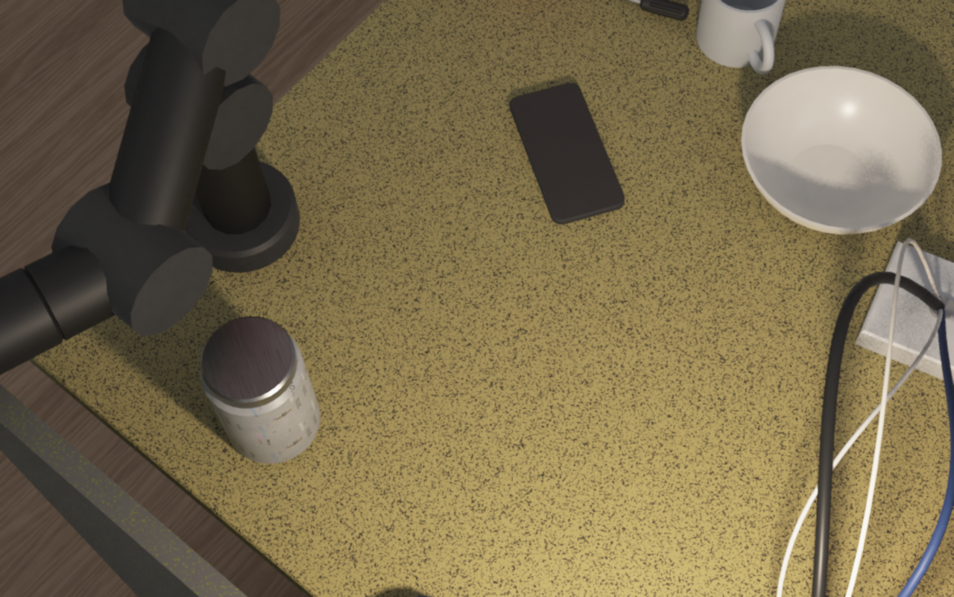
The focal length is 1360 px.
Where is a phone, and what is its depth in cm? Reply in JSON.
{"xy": [566, 154], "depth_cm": 125.9}
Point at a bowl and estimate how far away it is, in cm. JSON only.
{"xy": [841, 149], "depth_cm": 125.7}
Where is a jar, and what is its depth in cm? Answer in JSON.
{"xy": [260, 389], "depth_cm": 102.6}
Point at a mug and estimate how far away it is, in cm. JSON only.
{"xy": [740, 32], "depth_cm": 126.2}
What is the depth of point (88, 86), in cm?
239.0
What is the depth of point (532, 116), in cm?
128.0
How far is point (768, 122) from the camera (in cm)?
124.3
